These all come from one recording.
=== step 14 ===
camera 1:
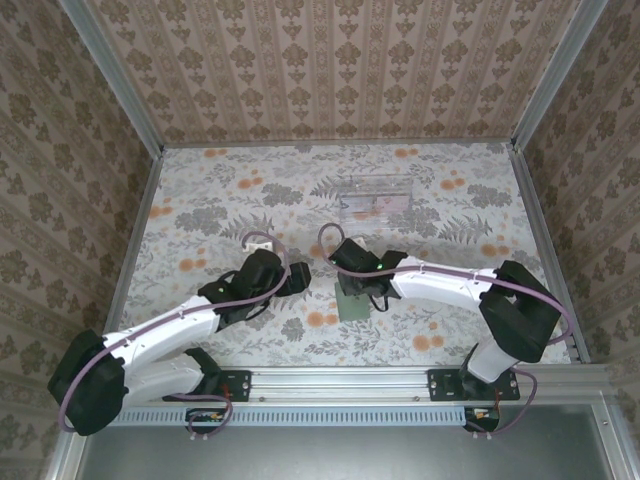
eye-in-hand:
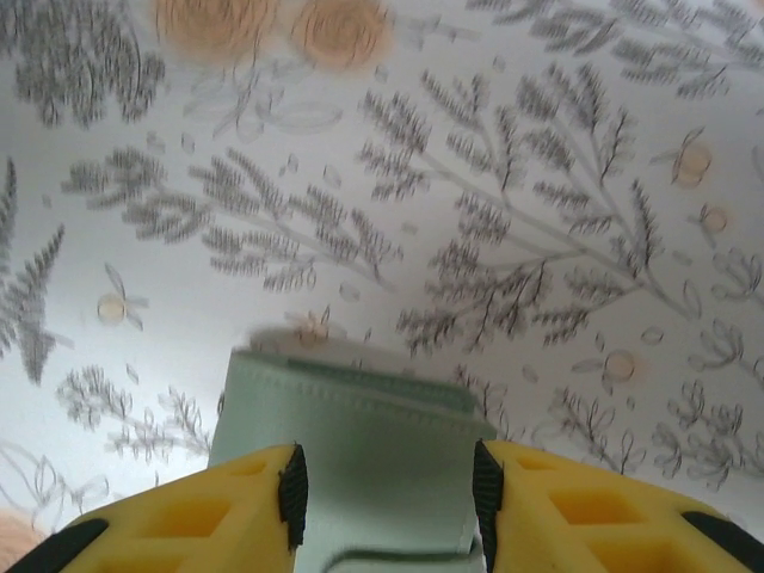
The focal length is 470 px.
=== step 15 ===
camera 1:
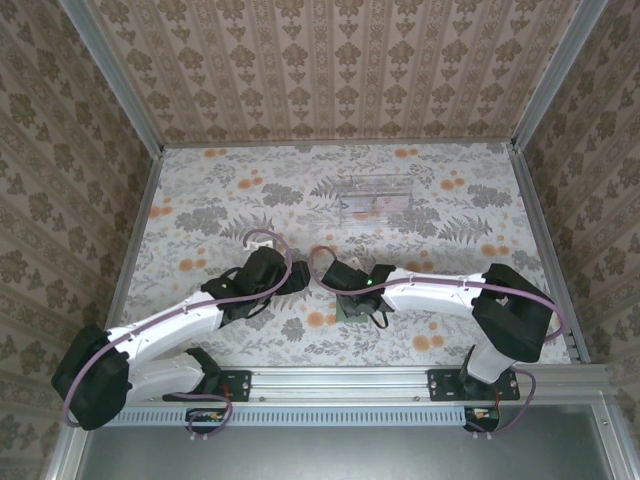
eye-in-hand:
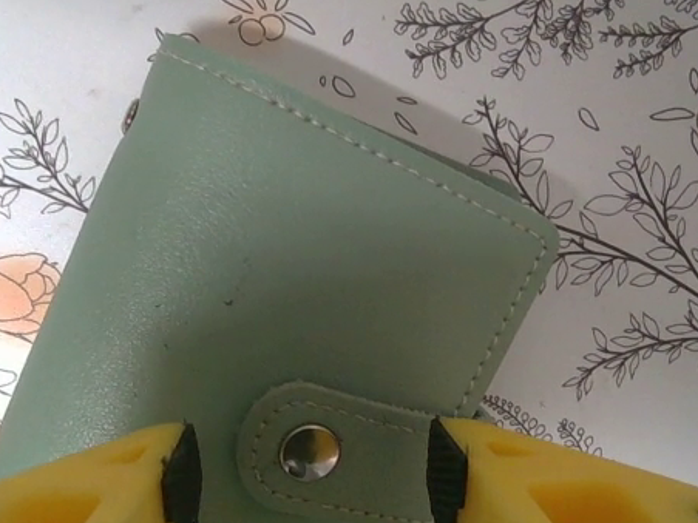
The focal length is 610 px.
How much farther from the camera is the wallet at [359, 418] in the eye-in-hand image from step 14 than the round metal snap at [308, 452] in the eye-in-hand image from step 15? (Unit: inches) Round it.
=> 1 inch
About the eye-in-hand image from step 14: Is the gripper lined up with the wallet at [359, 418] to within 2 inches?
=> Yes
